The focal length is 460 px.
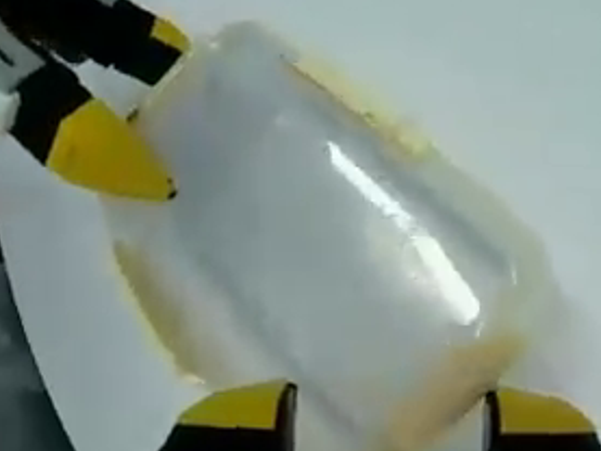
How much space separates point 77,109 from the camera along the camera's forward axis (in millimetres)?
143

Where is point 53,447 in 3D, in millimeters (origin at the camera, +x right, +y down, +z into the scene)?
(-196, 176, 287)

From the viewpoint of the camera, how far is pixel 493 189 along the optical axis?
0.193 m

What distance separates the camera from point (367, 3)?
0.252 metres

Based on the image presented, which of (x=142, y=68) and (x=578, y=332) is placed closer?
(x=578, y=332)

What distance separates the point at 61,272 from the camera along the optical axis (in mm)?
310

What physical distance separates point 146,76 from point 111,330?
0.160 metres

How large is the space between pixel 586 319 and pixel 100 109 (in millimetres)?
207

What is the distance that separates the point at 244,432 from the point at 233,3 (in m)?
0.299

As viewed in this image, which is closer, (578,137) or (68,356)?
(578,137)

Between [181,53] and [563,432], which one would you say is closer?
[563,432]

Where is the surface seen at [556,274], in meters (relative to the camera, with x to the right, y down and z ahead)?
(0.107, 0.024, 0.172)

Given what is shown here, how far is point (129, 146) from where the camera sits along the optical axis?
6.06 inches

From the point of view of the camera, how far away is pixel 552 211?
7.04 inches

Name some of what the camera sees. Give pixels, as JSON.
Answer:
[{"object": "container", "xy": [322, 241]}]

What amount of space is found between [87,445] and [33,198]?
210 mm

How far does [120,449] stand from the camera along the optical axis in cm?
24.9

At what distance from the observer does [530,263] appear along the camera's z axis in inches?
7.02
